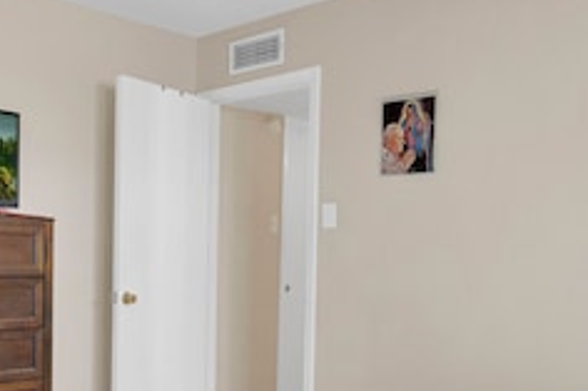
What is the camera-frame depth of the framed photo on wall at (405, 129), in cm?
314.1
